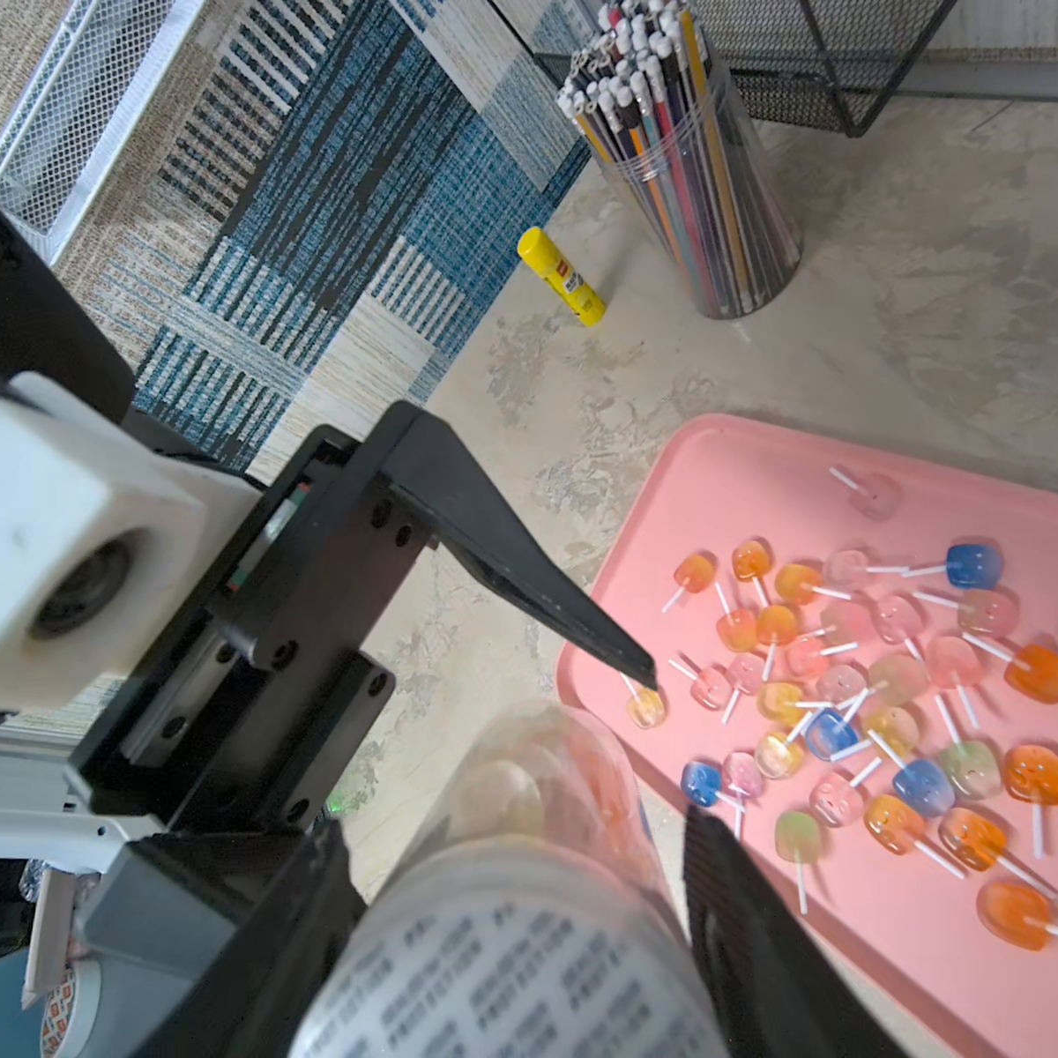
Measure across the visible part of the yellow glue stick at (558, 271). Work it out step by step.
Actual size ≈ 10.0 cm
Opposite edges: (522, 235), (602, 316)
Size in the image = sqrt((602 - 522)^2 + (316 - 235)^2) = 114 px
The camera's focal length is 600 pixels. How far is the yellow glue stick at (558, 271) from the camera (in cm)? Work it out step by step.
Distance = focal length * actual size / size in the image = 600 * 10.0 / 114 = 52.6 cm
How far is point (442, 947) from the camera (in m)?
0.072
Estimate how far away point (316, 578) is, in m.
0.136
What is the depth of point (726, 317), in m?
0.447
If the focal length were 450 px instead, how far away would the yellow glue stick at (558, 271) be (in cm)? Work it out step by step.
Distance = focal length * actual size / size in the image = 450 * 10.0 / 114 = 39.5 cm
